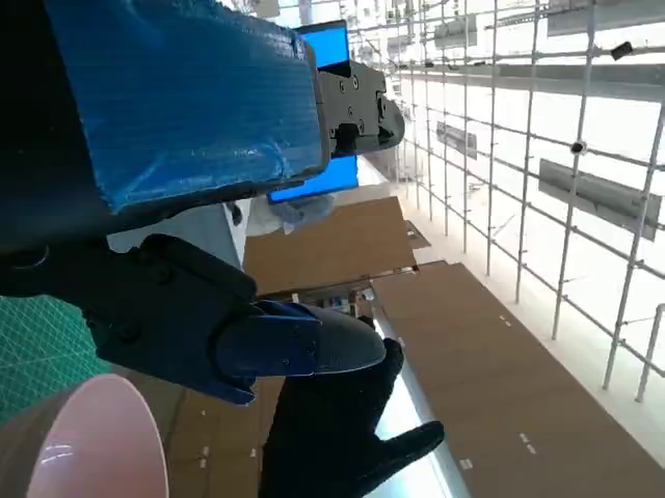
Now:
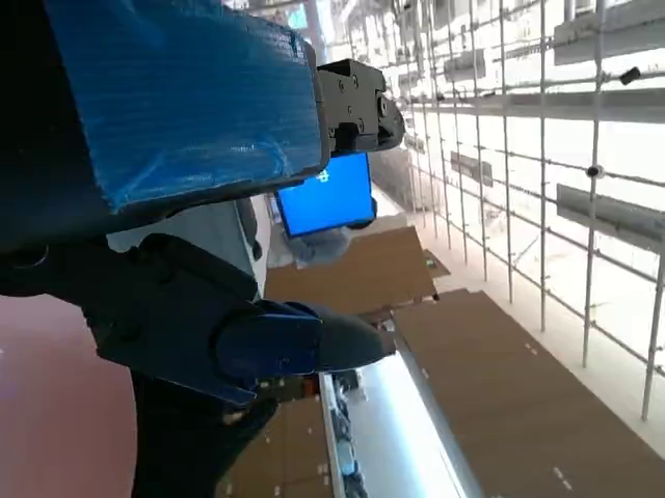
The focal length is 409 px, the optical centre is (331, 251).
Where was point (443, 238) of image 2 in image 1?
[424, 209]
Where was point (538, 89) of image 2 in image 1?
[529, 60]
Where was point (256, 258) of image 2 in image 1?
[235, 224]
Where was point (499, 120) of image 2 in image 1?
[487, 91]
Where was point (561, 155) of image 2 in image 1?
[546, 129]
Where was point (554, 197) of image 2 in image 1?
[536, 172]
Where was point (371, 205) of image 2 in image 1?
[356, 175]
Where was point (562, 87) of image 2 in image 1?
[553, 59]
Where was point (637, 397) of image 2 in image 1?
[600, 368]
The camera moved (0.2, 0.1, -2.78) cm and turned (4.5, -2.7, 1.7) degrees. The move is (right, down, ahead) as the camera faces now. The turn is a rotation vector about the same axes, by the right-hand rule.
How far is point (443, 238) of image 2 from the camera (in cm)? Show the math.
Same point in image 1: (424, 209)
Lens distortion: small
With the camera's turn undone = (424, 209) rotated by (-4.5, 2.7, -1.7) degrees = (443, 238)
Shift in x = 443 - 443 = 0 px, too small to triangulate
Estimated depth ≈ 515.4 cm
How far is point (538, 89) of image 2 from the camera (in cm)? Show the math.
Same point in image 1: (529, 60)
Lens distortion: small
With the camera's turn undone = (529, 60) rotated by (-4.5, 2.7, -1.7) degrees = (541, 88)
Shift in x = 541 - 538 = 3 px, too small to triangulate
Estimated depth ≈ 322.8 cm
